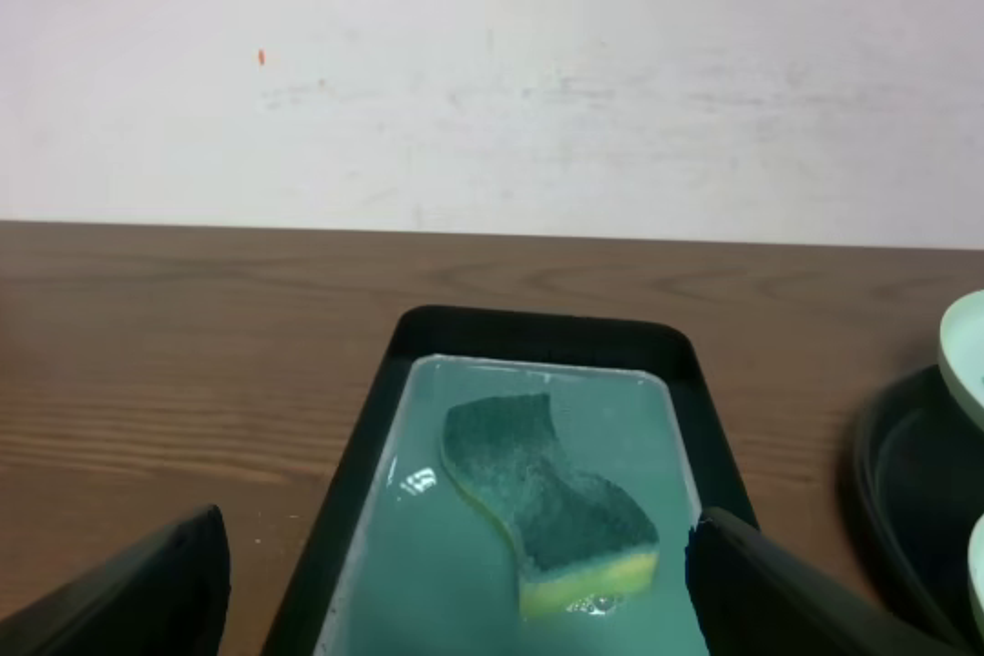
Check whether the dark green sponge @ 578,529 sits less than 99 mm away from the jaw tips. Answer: No
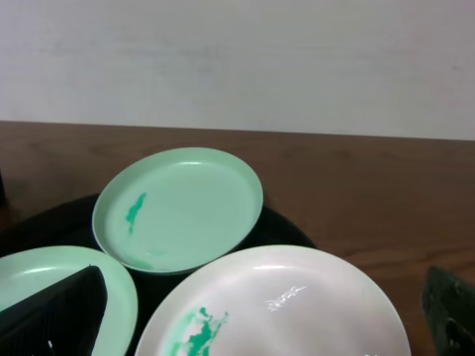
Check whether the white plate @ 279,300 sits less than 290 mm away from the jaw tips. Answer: Yes
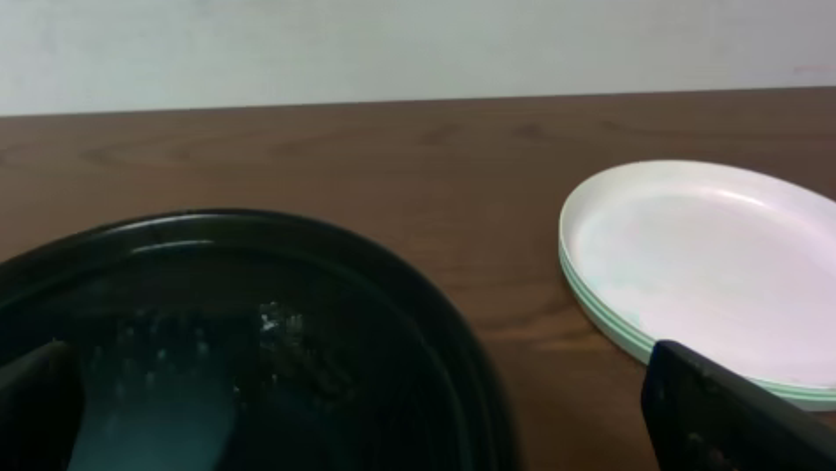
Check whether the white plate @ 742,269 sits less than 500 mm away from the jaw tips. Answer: Yes
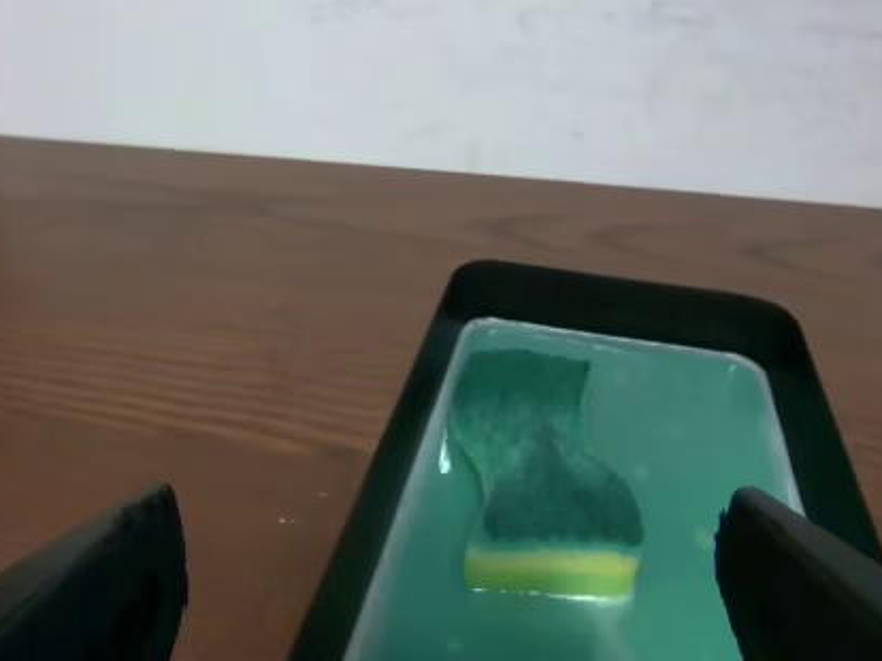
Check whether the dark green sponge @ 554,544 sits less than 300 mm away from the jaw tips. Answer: Yes
